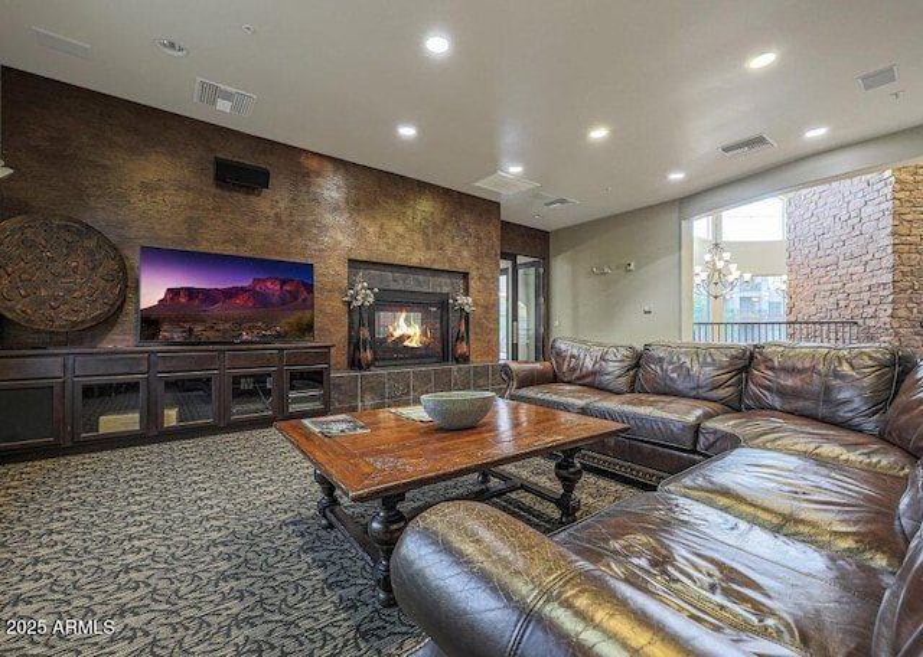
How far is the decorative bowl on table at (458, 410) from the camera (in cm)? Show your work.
Opposite edges: (420, 399), (495, 399)
True size ≈ 36.0 cm
Apparent size = 495 − 420 = 75 px
Focal length ≈ 400 px
Distance from the camera = focal length × true size ÷ apparent size = 400 × 36.0 ÷ 75 = 192.0 cm
